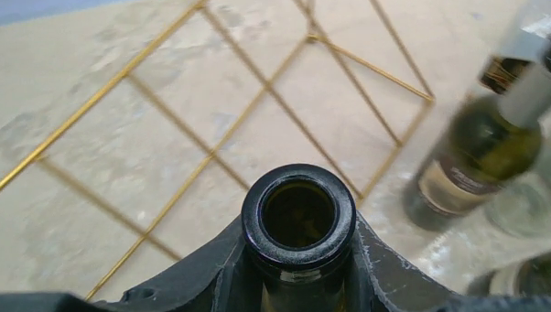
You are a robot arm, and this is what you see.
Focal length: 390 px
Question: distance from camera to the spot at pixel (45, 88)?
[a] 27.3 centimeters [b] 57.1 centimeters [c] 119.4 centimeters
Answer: [b]

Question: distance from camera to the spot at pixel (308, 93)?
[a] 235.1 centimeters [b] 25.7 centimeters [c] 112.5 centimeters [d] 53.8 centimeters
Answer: [d]

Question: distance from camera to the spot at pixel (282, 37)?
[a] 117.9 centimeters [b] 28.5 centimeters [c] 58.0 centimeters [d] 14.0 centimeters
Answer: [c]

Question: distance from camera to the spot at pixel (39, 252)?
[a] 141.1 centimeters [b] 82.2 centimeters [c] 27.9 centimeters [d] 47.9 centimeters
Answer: [d]

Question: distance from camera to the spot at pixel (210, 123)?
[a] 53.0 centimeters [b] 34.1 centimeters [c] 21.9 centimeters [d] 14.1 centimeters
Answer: [a]

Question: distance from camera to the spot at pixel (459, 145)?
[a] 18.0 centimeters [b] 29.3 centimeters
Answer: [b]

